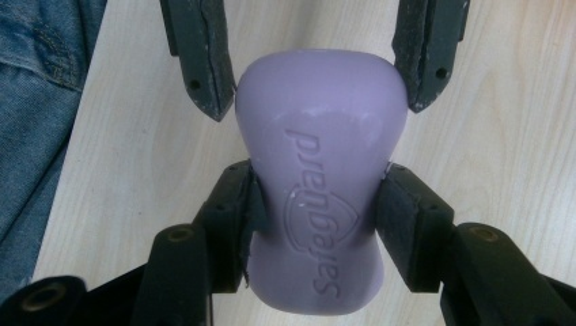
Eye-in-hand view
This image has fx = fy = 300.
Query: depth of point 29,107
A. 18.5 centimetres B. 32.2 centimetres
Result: A
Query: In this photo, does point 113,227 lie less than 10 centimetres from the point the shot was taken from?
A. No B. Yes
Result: A
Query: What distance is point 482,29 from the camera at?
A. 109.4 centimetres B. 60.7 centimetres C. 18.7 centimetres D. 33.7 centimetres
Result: C
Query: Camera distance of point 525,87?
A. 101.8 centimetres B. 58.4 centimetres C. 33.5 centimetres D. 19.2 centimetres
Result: D
